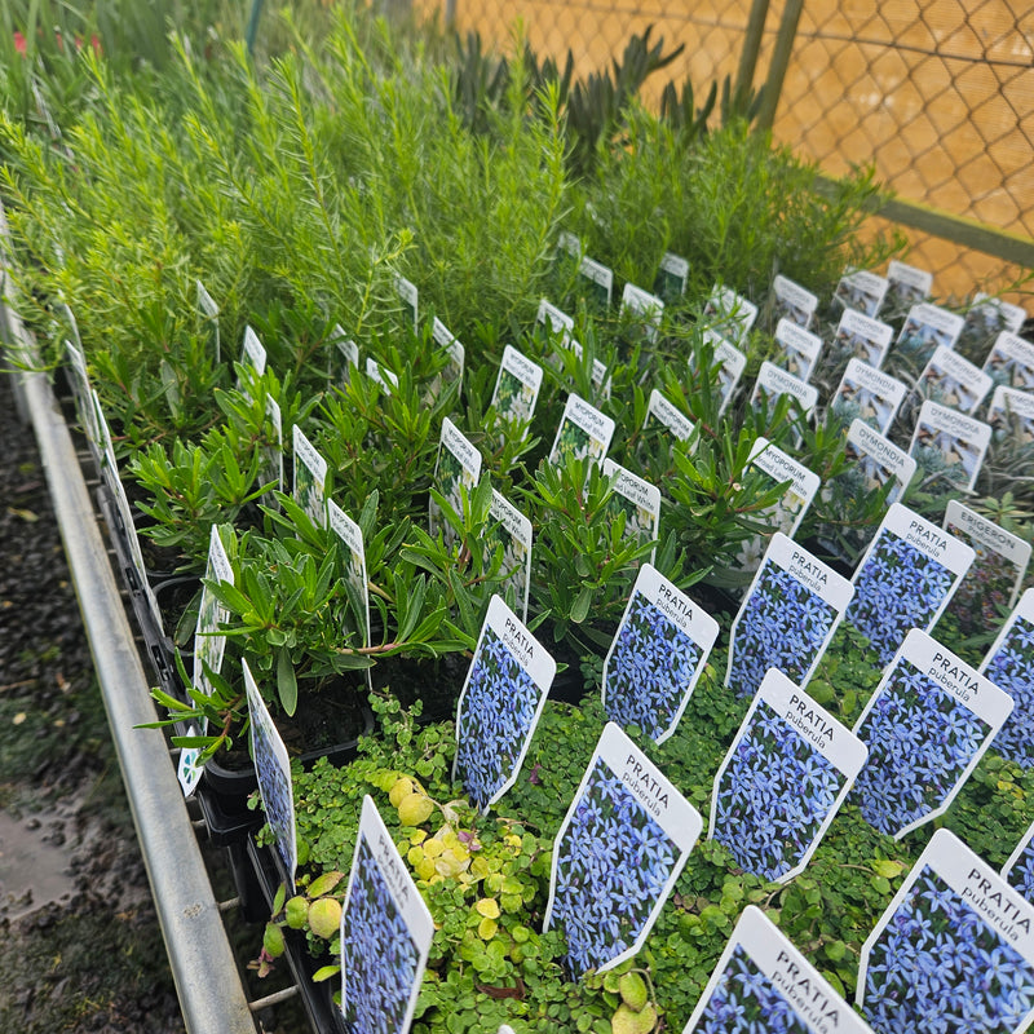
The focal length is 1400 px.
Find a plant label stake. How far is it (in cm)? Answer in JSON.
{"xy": [618, 856], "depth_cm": 56.0}
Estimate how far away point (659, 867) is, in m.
0.538
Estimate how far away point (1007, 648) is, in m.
0.692
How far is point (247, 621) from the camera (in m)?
0.629
